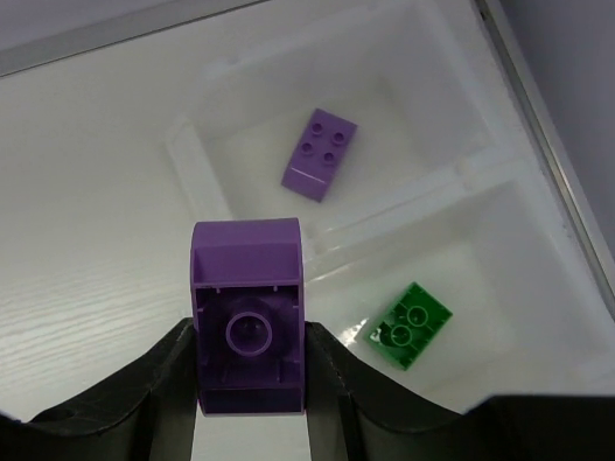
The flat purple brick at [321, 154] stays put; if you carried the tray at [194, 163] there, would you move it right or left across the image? Right.
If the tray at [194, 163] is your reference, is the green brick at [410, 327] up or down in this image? Down.
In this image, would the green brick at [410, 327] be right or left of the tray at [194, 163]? Right.
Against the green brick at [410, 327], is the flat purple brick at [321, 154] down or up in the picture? Up.
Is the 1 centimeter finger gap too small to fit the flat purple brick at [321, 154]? Yep.
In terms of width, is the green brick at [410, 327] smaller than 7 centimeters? Yep.
